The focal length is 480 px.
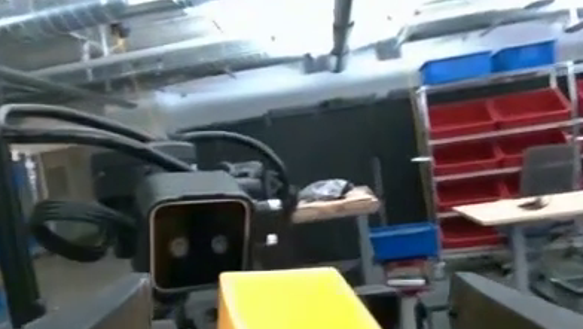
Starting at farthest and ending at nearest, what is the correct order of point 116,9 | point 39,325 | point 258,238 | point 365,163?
point 365,163
point 116,9
point 258,238
point 39,325

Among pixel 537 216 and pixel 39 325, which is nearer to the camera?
pixel 39 325

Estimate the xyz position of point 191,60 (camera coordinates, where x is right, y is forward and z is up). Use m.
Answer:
(-1.058, 5.087, 1.081)

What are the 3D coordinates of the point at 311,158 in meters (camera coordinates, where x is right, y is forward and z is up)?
(0.184, 4.682, 0.049)

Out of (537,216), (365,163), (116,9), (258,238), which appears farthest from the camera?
(365,163)

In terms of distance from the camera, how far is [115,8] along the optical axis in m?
4.021

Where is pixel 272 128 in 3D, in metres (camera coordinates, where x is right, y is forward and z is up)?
(-0.194, 4.855, 0.348)

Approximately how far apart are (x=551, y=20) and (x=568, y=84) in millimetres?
1136

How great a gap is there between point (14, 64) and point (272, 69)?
8.493 ft

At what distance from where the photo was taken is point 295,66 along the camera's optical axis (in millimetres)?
5278

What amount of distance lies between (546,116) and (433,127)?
2.914 feet

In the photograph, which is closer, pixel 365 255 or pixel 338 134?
pixel 365 255

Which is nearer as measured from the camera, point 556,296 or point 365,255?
point 556,296

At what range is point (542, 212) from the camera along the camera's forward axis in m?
2.825

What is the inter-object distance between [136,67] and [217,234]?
5290 millimetres

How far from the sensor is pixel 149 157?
0.260 metres

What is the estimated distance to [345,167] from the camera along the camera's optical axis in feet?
15.098

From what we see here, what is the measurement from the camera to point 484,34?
16.544ft

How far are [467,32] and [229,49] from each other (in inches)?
94.50

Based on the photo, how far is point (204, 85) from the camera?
212.10 inches

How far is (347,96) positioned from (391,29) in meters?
0.785

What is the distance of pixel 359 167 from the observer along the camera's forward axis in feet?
15.060

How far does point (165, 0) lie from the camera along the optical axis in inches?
153.38
